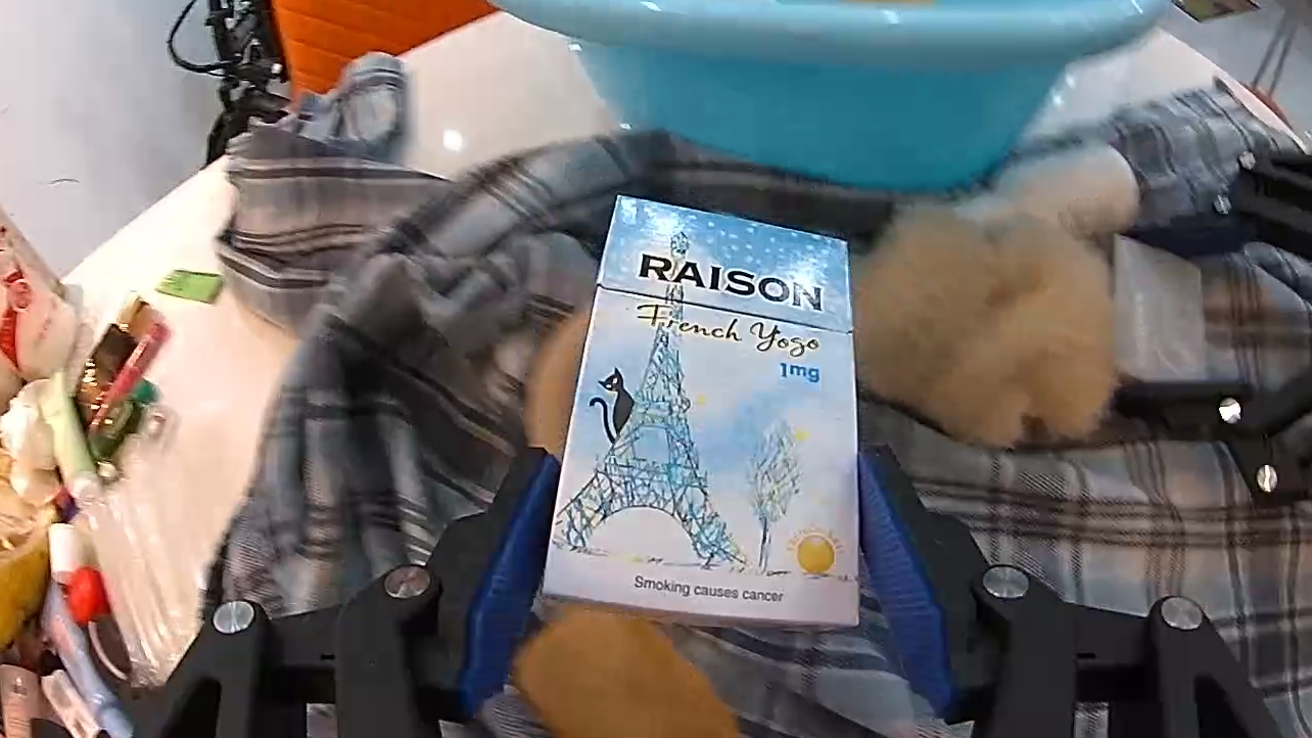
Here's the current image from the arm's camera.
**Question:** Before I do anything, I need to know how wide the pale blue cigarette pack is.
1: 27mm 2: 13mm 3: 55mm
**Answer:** 3

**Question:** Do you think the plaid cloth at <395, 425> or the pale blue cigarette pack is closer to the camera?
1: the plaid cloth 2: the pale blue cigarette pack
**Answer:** 2

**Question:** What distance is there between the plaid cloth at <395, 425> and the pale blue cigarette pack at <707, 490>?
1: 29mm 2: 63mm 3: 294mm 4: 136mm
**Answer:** 4

